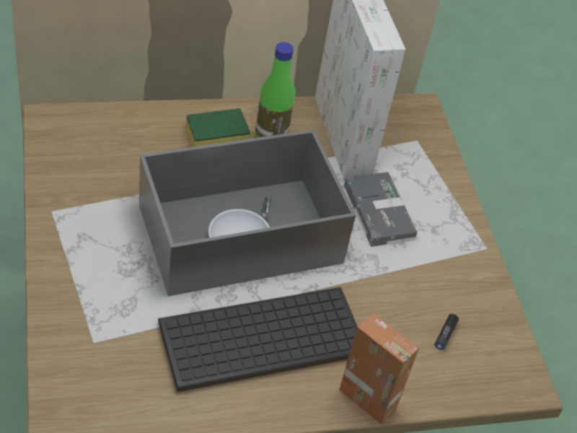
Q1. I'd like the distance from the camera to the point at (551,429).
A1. 234 cm

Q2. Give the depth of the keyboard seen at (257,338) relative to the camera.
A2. 159 cm

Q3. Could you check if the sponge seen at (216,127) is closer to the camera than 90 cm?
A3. No

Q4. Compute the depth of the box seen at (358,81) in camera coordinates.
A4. 173 cm

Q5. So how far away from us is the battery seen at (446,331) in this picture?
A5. 164 cm

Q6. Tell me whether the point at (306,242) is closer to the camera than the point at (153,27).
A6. Yes

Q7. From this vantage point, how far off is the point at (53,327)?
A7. 158 cm

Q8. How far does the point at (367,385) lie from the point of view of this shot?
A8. 150 cm

